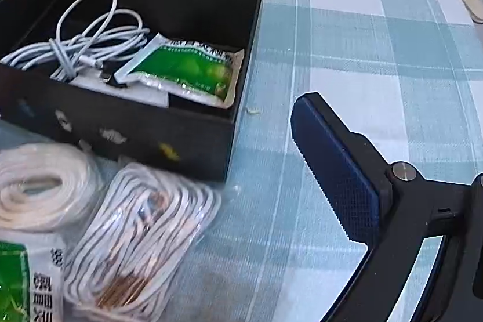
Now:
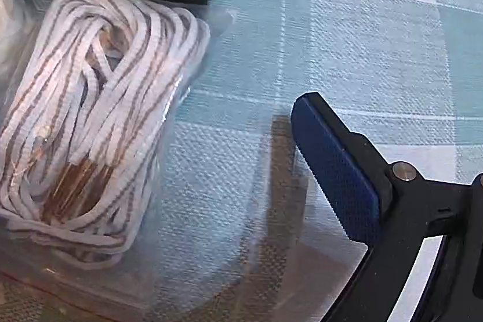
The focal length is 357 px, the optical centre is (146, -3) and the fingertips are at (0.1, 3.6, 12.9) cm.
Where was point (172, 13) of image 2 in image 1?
[197, 188]
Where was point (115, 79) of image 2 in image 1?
[155, 228]
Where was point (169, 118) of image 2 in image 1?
[187, 251]
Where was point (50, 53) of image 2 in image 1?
[114, 208]
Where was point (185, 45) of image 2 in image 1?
[203, 210]
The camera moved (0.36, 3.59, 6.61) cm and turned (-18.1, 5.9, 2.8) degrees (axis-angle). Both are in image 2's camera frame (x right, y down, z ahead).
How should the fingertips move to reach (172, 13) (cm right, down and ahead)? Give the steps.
Same point in image 1: (197, 188)
Lens distortion: too large to triangulate
Depth by eye ≈ 12.3 cm
Right of the camera = (x − centre x) × depth / focal length = (172 − 146) × 12.3 / 357 = 0.9 cm
Down from the camera = (y − centre y) × depth / focal length = (13 − (-3)) × 12.3 / 357 = 0.6 cm
From the fingertips = (right, down, depth) − fingertips = (0.9, 0.6, 12.3) − (0.1, 3.6, 12.9) = (0.8, -3.0, -0.6) cm
Would the fingertips close on that exact spot? no
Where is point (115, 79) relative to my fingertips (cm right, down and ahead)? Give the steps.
Same point in image 1: (155, 228)
Lens distortion: too large to triangulate
Depth by eye ≈ 11.0 cm
Right of the camera = (x − centre x) × depth / focal length = (115 − 146) × 11.0 / 357 = -1.0 cm
Down from the camera = (y − centre y) × depth / focal length = (79 − (-3)) × 11.0 / 357 = 2.5 cm
From the fingertips = (right, down, depth) − fingertips = (-1.0, 2.5, 11.0) − (0.1, 3.6, 12.9) = (-1.1, -1.1, -1.9) cm
Would the fingertips close on that exact spot? maybe
